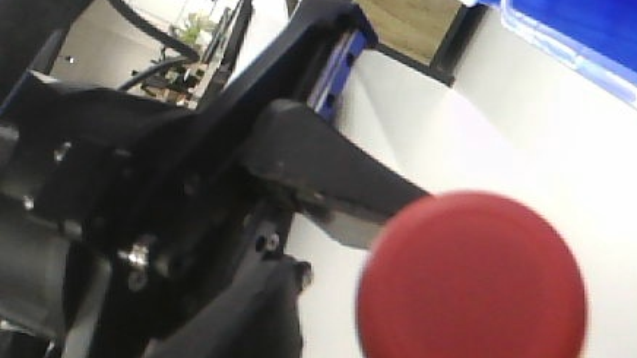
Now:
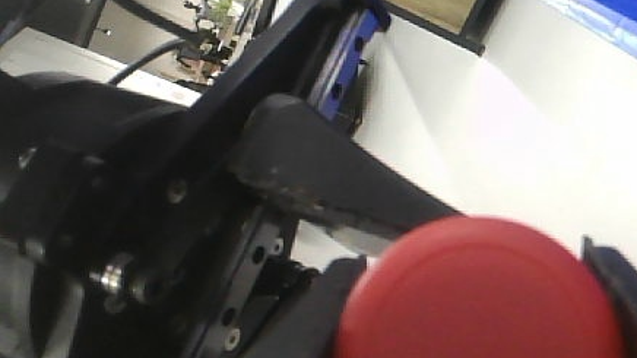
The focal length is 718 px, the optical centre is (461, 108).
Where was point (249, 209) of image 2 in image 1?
[251, 204]
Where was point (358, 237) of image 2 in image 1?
[349, 228]
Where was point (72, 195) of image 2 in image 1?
[103, 184]
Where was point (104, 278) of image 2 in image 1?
[131, 255]
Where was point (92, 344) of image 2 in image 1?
[115, 316]
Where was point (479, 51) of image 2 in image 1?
[449, 83]
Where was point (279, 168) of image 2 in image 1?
[282, 165]
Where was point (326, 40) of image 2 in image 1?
[321, 55]
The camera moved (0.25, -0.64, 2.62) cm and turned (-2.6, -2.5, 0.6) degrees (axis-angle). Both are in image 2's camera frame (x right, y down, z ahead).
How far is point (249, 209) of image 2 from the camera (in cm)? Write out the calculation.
Same point in image 1: (251, 204)
Lens distortion: small
Without the rotation = (251, 204) rotated by (2.6, 2.5, -0.6) degrees = (286, 172)
Shift in x = 286 - 249 = 37 px
Pixels from centre = 286 - 461 = -175 px
Depth = (focal length * move right - pixels from centre * move ahead) / shift = (718 * 0.25 - (-175) * 2.62) / 37 = (179.5 - (-458.5)) / 37 = 638 / 37 = 17.2 cm
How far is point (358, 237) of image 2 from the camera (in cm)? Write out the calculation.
Same point in image 1: (349, 228)
Lens distortion: small
Without the rotation = (349, 228) rotated by (2.6, 2.5, -0.6) degrees = (383, 195)
Shift in y = 195 - 237 = -42 px
Pixels from centre = 195 - 108 = 87 px
Depth = (focal length * move down - pixels from centre * move ahead) / shift = (718 * (-0.64) - 87 * 2.62) / (-42) = (-459.52 - 227.94) / (-42) = -687.46 / (-42) = 16.4 cm
